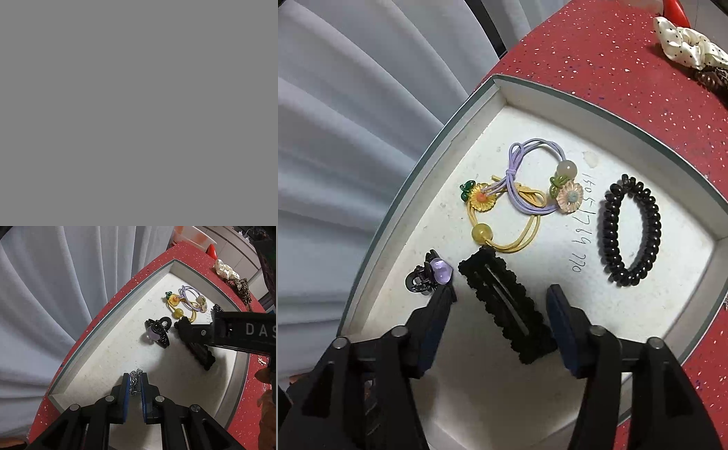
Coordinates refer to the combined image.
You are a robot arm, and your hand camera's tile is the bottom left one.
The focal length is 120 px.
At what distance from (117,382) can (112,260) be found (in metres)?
0.39

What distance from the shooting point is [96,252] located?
230 mm

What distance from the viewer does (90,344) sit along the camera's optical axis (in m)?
0.12

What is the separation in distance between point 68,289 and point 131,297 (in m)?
0.22

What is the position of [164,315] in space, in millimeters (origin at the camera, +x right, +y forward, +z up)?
(38, 162, 32)

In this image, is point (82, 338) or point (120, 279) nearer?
point (82, 338)

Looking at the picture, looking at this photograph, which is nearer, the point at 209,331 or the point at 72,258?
the point at 209,331

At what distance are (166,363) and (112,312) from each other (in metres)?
0.09

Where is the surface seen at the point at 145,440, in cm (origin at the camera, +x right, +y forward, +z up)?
(0.9, 9.9, -12.4)

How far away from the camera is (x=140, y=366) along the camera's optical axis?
0.435 feet

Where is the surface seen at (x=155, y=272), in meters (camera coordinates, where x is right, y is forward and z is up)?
(0.027, 0.155, 0.101)

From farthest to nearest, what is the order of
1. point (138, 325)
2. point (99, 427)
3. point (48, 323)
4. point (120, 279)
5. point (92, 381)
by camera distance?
point (120, 279), point (48, 323), point (138, 325), point (92, 381), point (99, 427)

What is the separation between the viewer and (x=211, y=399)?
12.6cm

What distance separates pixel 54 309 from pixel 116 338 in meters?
0.28

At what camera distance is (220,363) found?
147 mm

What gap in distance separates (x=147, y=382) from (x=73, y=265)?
0.948ft

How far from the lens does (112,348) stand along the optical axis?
13.7 centimetres

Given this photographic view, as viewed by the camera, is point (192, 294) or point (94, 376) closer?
point (94, 376)

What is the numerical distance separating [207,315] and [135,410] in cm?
18.7

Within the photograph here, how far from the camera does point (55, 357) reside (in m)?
0.43

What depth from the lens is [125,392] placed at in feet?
0.27

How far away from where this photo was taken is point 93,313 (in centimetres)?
46.0

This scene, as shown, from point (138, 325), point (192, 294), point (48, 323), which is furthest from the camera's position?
point (48, 323)
